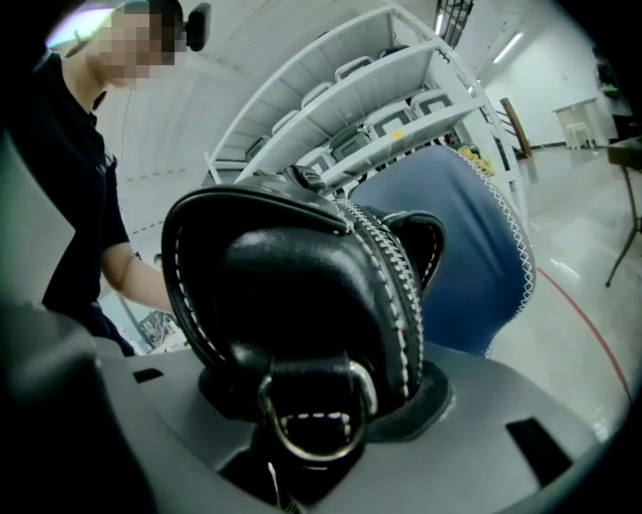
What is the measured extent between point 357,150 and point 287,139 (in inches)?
19.39

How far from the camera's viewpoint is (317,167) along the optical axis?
0.985 meters

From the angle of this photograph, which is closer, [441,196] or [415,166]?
[441,196]

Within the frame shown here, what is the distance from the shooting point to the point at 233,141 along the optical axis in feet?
3.539

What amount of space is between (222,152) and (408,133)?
1.540 metres

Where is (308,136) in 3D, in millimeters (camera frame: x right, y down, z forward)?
(-105, -947, 1003)

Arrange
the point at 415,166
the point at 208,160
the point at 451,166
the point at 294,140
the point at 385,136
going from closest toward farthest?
1. the point at 451,166
2. the point at 415,166
3. the point at 385,136
4. the point at 294,140
5. the point at 208,160

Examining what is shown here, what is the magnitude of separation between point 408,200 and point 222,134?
2777 mm

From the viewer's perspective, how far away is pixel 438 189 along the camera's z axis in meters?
0.192

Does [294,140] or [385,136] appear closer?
[385,136]

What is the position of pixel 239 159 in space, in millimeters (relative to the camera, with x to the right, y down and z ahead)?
(-921, -1089, 1397)

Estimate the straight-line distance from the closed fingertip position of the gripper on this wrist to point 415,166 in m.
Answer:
0.300

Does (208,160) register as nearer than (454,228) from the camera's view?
No

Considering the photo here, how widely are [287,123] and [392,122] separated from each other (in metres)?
0.665

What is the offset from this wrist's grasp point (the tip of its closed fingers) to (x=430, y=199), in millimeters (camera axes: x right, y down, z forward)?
(184, -146, 100)

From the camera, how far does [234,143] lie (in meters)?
1.112

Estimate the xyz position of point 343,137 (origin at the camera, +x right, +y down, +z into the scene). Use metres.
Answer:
(0.148, -0.820, 0.875)

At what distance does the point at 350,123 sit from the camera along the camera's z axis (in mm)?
1077

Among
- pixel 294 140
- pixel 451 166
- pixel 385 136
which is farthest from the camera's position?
pixel 294 140

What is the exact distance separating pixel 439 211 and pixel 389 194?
11.1 cm

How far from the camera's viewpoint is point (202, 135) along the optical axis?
1.518 m

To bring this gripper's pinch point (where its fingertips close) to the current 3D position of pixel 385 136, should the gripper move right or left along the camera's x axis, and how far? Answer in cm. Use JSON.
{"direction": "right", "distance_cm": 33.1}

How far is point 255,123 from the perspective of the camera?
102.8cm

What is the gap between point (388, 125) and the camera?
0.726 m

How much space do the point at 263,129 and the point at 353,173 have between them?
38.53 inches

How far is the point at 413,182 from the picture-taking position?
23.0 cm
